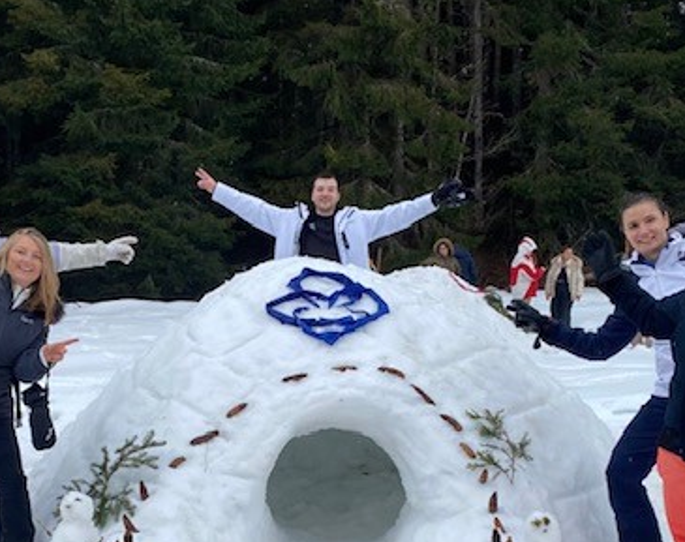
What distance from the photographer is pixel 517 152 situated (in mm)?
20029

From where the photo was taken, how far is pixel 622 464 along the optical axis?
13.9 ft

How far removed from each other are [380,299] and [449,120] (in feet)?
39.7

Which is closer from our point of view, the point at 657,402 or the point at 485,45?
the point at 657,402

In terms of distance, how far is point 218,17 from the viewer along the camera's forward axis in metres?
16.3

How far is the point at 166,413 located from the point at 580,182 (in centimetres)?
1457

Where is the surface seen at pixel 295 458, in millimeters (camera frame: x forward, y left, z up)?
(5602, 269, -1071)

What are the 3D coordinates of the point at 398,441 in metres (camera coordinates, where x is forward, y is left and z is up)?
(4.14, -0.23, -0.72)

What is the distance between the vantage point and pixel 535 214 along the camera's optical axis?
18.5 m

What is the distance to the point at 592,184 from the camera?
17.8 meters

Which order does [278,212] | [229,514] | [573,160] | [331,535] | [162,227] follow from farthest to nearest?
[573,160] → [162,227] → [278,212] → [331,535] → [229,514]

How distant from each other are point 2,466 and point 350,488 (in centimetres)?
206

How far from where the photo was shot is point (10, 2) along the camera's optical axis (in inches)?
601

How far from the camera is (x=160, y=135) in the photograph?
15168 mm

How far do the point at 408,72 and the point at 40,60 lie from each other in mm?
5953

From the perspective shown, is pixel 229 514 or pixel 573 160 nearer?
pixel 229 514

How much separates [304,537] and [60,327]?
25.4ft

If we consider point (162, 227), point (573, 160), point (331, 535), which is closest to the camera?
point (331, 535)

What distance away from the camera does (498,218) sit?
1998cm

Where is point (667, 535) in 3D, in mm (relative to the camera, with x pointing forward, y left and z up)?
(4746, -1529, -1251)

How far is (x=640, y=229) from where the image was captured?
14.1ft

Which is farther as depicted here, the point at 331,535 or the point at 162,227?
the point at 162,227

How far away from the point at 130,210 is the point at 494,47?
32.4 feet
